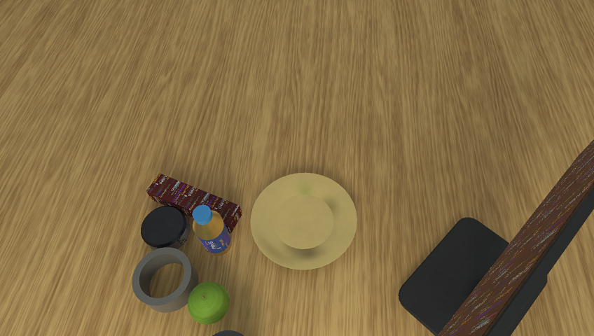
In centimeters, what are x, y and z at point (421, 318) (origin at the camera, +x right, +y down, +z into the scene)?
(20.3, 24.6, 65.6)

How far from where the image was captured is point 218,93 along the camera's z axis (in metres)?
0.96

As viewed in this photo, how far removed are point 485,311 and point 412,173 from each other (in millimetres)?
525

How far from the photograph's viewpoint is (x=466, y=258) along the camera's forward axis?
0.71 metres

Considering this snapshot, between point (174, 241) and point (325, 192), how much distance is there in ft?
0.97

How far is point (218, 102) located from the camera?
3.114 feet

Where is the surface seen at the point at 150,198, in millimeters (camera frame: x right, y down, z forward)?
(-299, 62, 817)

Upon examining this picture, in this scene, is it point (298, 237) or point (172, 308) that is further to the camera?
point (298, 237)

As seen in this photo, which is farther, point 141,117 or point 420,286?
point 141,117

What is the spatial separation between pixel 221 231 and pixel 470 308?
0.41 m

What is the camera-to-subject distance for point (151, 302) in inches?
25.80

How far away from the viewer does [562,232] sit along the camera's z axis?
0.28 meters

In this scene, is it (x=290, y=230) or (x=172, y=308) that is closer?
(x=172, y=308)

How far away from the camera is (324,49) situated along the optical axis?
102.9cm

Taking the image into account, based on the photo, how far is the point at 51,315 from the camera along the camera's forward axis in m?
0.70

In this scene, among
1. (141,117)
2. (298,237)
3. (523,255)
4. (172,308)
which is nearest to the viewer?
(523,255)

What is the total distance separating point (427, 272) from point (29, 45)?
1.16 m

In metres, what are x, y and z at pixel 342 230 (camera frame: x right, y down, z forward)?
(0.085, 0.116, 0.745)

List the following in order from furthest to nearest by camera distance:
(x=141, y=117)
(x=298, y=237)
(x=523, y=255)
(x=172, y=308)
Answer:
1. (x=141, y=117)
2. (x=298, y=237)
3. (x=172, y=308)
4. (x=523, y=255)

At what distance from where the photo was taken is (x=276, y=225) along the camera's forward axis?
766 millimetres

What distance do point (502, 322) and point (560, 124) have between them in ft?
2.56

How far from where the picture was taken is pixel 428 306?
66.5cm

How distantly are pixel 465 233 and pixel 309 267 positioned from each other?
0.957 ft
